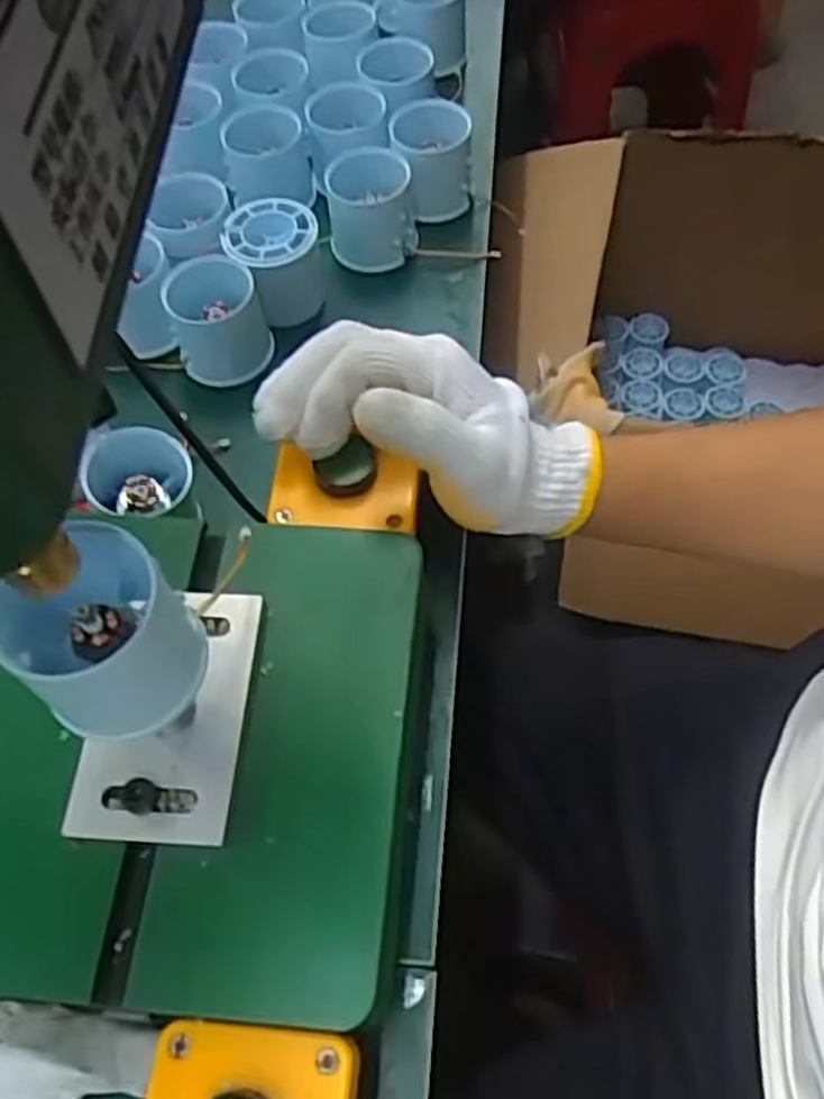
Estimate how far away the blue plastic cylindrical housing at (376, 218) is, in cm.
53.8
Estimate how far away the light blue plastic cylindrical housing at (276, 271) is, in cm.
52.2
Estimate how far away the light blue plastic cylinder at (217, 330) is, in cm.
50.3
